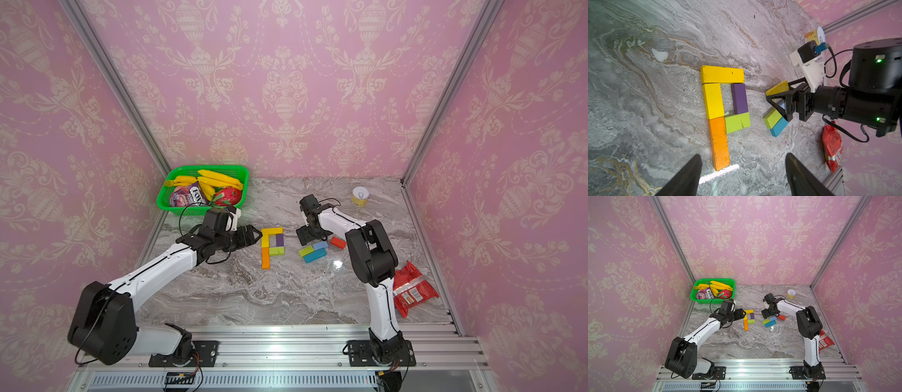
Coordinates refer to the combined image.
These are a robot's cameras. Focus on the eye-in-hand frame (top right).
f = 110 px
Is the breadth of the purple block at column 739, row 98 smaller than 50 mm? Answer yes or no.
Yes.
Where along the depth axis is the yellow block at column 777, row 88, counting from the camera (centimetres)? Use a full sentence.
In this image, the depth of the yellow block at column 777, row 88 is roughly 31.3 cm.
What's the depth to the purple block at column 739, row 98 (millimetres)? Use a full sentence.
From the lens, the purple block at column 739, row 98 is about 236 mm away.
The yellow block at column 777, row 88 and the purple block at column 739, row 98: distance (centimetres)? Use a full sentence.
The yellow block at column 777, row 88 and the purple block at column 739, row 98 sit about 13.4 cm from each other.
